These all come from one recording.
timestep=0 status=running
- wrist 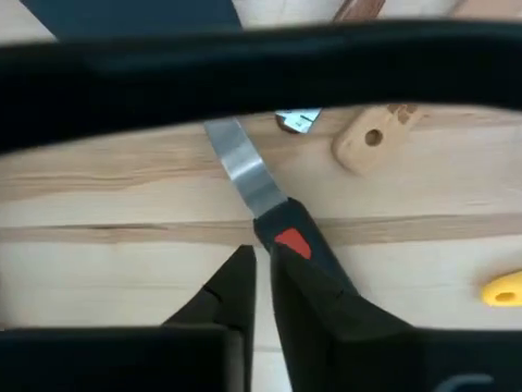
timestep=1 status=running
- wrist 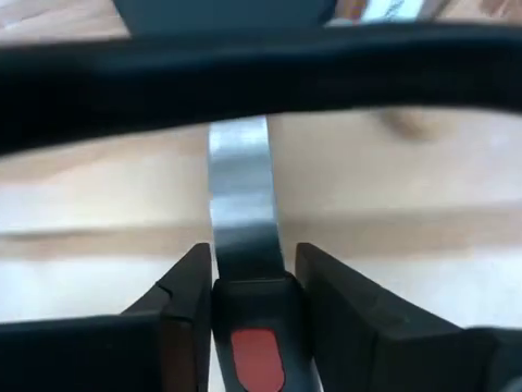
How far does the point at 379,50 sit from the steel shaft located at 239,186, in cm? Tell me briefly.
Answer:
Somewhere around 4.8 centimetres.
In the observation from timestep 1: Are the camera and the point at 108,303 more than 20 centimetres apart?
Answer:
no
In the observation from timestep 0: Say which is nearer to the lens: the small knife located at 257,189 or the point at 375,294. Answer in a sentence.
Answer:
That would be the small knife located at 257,189.
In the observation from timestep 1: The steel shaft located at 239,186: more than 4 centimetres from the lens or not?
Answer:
yes
